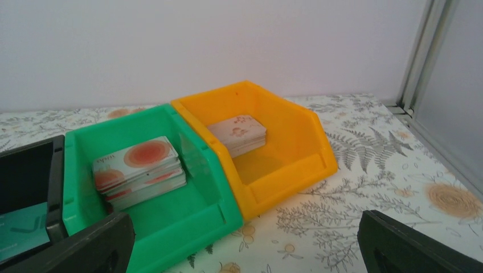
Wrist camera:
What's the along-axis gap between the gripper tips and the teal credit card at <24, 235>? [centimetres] around 9.1 cm
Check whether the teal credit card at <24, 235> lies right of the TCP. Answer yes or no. no
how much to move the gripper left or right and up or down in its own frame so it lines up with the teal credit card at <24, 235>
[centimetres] 21.2 cm left, 11.0 cm down
